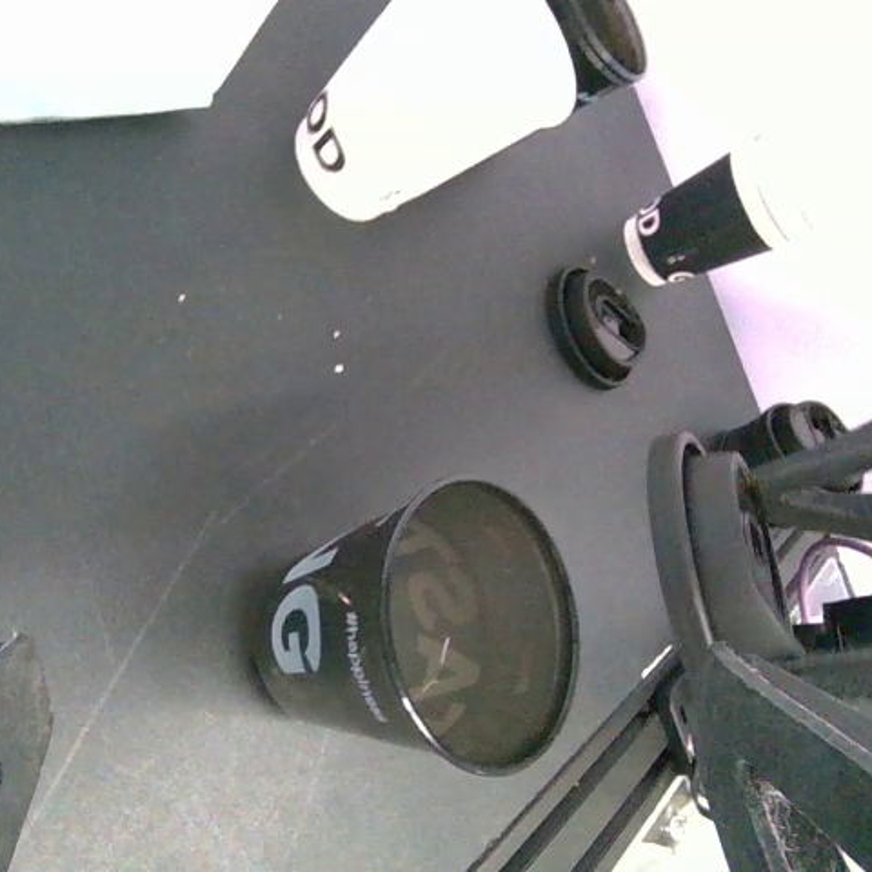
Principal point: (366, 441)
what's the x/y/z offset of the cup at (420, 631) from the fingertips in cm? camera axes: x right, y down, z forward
(2.0, 4.2, 18.7)

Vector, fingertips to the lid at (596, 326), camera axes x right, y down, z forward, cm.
(14.9, -10.8, 36.8)

